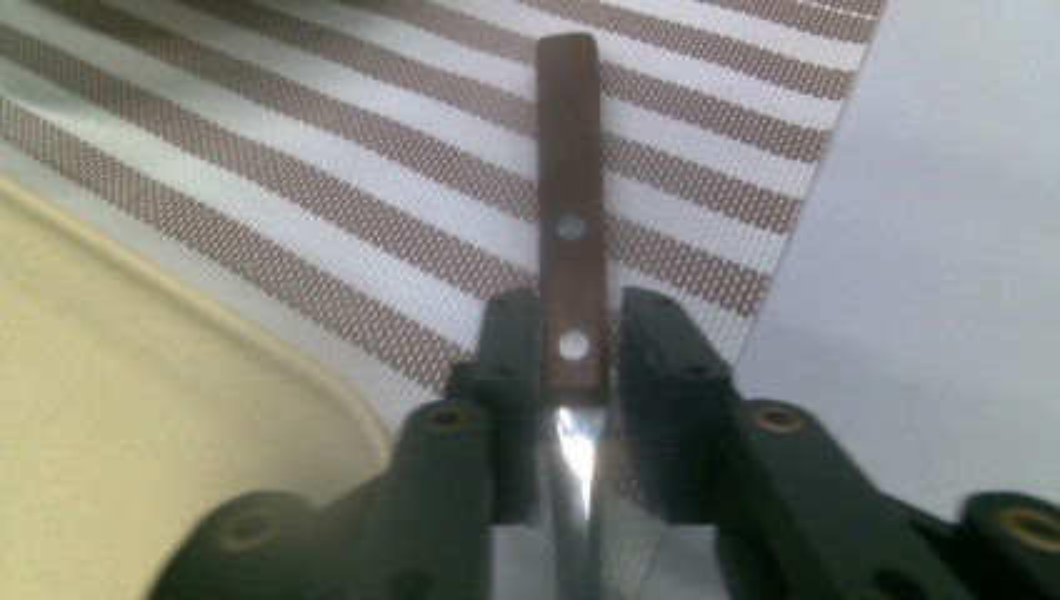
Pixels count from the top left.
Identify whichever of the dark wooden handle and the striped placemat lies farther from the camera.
the striped placemat
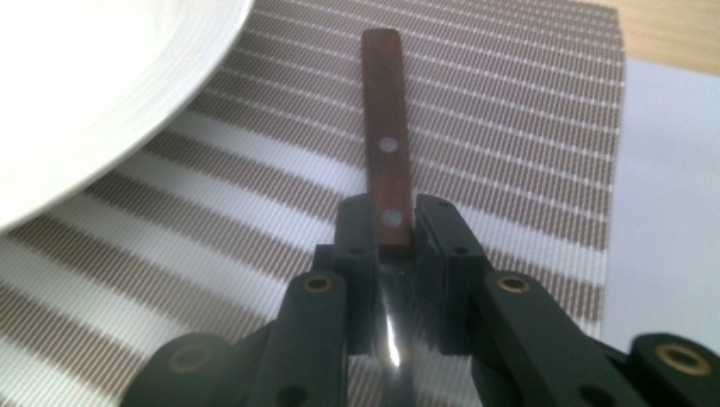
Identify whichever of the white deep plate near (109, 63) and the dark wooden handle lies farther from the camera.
the white deep plate
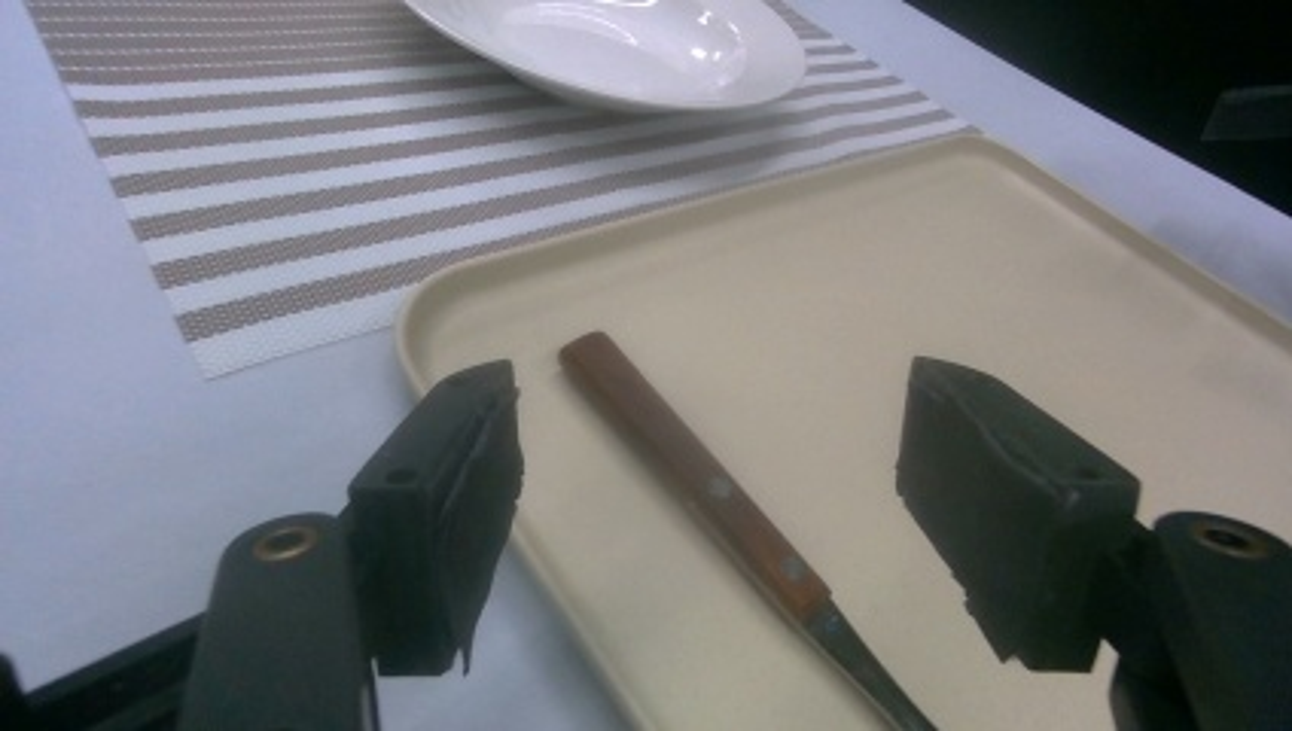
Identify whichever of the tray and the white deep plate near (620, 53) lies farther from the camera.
the white deep plate
